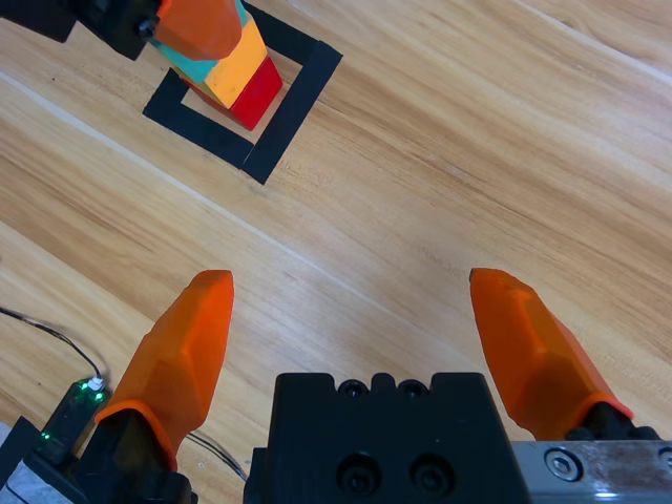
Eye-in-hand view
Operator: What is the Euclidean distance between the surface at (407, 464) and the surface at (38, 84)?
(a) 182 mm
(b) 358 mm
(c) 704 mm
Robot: (b) 358 mm
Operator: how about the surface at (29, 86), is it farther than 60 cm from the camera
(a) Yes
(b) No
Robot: (b) No
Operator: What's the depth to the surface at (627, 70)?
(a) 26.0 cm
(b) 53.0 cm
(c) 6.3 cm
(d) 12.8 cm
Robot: (a) 26.0 cm
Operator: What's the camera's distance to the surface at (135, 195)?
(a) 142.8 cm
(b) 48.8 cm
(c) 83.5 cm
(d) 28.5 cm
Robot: (d) 28.5 cm
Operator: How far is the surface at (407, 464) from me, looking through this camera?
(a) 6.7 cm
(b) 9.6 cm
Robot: (a) 6.7 cm
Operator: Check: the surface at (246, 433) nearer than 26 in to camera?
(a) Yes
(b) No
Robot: (a) Yes
